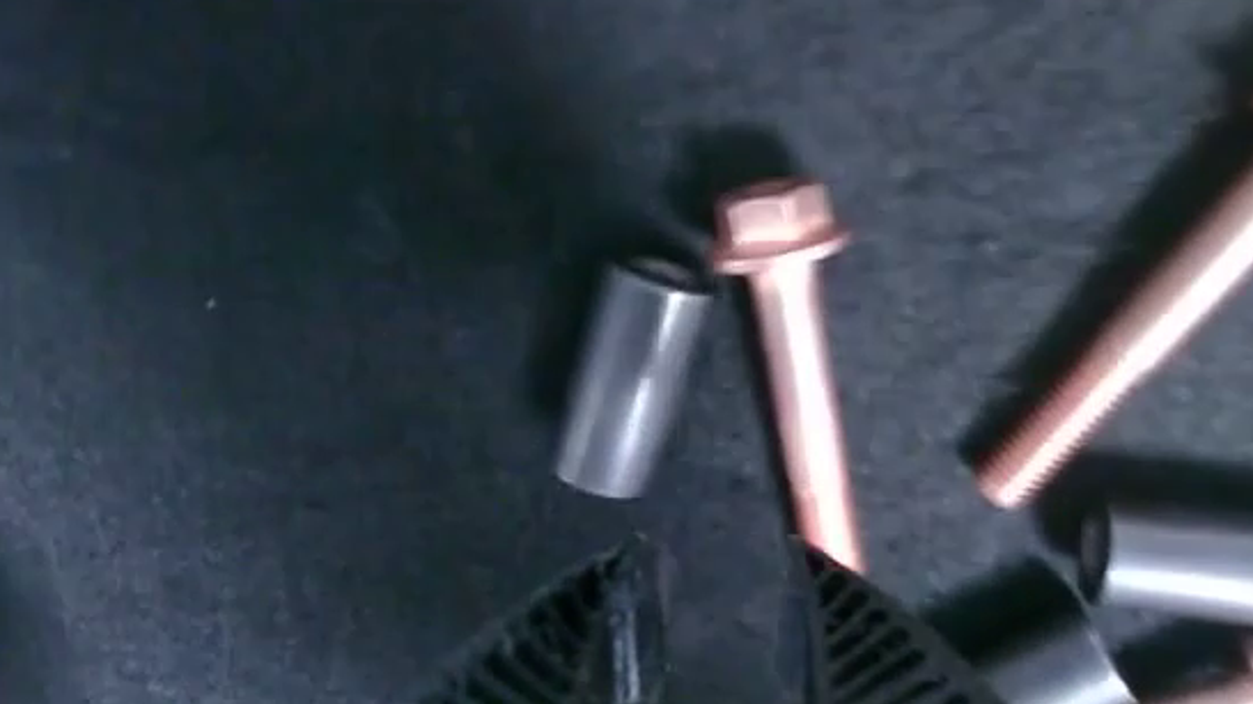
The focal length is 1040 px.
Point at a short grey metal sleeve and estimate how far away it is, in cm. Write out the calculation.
Pixel: (655, 299)
Edge pixels: (596, 494), (665, 261)
Size in pixels = √((665 - 596)² + (494 - 261)²) = 243 px
Real size ≈ 4.1 cm
Distance from the camera = focal length × real size / size in pixels = 1040 × 4.1 / 243 = 17.5 cm
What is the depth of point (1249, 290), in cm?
16.3
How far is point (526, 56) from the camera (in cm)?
16.4
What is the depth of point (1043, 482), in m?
0.177
